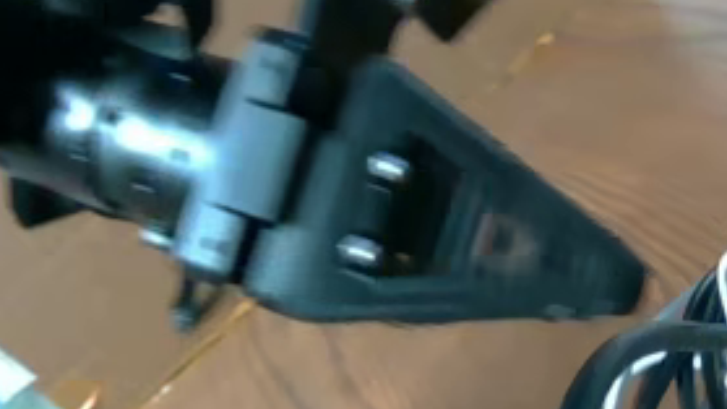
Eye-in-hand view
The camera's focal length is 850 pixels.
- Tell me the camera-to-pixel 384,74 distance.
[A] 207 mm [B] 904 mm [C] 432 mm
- A
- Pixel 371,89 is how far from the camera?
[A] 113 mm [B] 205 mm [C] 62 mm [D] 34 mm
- B
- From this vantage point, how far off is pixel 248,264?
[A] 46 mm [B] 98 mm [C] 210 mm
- C
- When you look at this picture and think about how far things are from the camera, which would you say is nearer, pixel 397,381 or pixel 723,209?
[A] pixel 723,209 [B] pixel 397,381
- A
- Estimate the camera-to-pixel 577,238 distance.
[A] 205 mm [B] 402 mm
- A
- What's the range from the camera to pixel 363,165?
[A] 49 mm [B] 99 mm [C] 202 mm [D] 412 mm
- C
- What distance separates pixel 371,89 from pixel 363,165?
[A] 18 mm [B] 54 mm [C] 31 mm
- A
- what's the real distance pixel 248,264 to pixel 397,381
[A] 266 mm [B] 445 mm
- B
